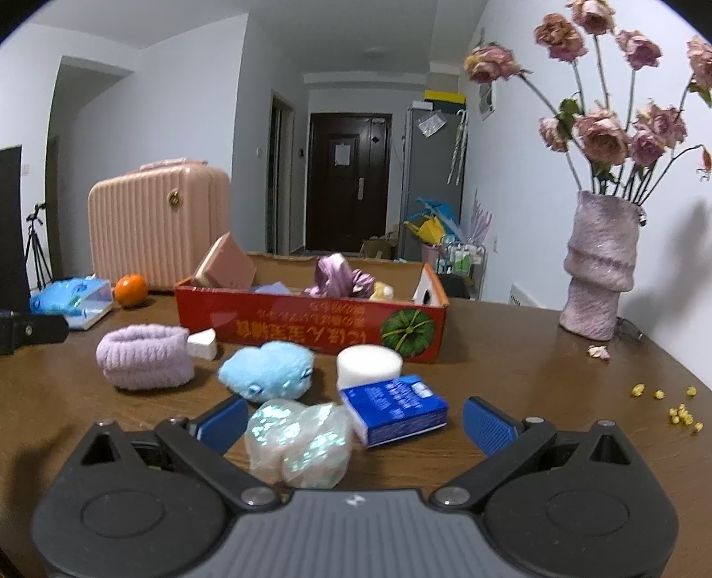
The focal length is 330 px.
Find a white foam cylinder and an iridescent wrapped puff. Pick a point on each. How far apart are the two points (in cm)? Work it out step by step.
White foam cylinder: pixel (368, 365), depth ≈ 30.3 cm
Iridescent wrapped puff: pixel (301, 440), depth ≈ 17.9 cm
Offset in the image plane ≈ 5.1 cm
Depth offset = 30.3 − 17.9 = 12.4 cm
Total distance = √(offset in the image plane² + depth offset²) = √(5.1² + 12.4²) = 13.4 cm
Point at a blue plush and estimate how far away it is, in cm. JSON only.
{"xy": [267, 371], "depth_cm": 27.5}
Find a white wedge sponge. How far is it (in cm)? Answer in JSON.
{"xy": [203, 347], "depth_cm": 34.8}
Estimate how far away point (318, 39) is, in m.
2.63
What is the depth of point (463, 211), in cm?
271.6
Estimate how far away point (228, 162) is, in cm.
246.8
